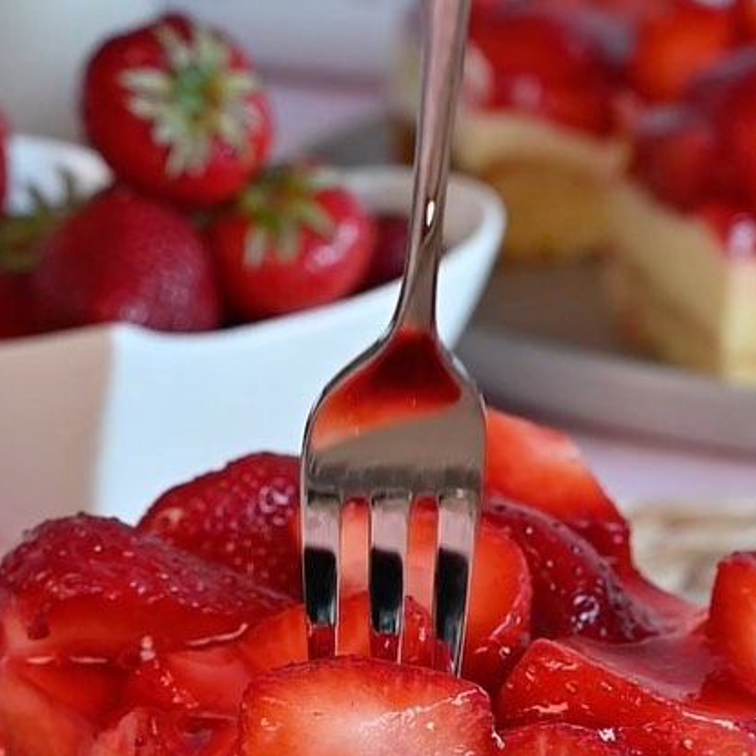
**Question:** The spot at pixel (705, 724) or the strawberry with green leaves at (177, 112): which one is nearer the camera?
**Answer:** the spot at pixel (705, 724)

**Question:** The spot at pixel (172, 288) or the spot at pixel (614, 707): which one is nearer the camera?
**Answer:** the spot at pixel (614, 707)

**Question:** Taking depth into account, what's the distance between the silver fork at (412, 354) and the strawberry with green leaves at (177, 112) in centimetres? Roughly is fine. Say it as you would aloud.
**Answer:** sixteen centimetres

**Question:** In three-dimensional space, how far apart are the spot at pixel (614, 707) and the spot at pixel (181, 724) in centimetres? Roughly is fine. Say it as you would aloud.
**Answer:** five centimetres

